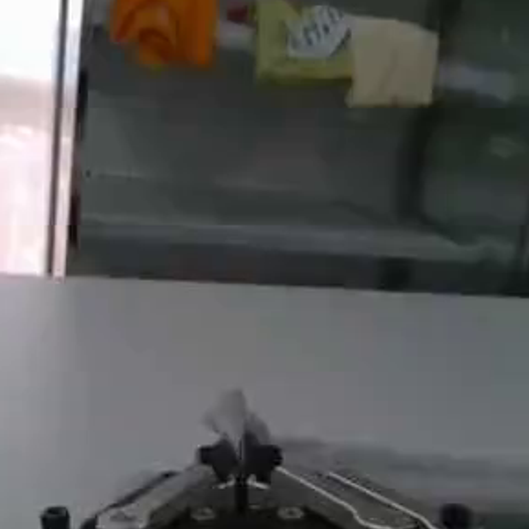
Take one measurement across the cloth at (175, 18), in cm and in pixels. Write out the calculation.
Actual size ≈ 18.3 cm
Endpoints: (110, 18), (216, 18)
Apparent size = 216 - 110 = 106 px
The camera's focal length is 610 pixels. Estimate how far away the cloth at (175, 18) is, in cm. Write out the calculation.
Distance from the camera = focal length · actual size / apparent size = 610 · 18.3 / 106 = 105.3 cm
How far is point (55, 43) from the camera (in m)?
1.488
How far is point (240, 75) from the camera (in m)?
1.448
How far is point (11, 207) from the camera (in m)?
1.612
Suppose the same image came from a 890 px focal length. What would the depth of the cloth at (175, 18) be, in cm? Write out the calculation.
Distance from the camera = focal length · actual size / apparent size = 890 · 18.3 / 106 = 153.7 cm
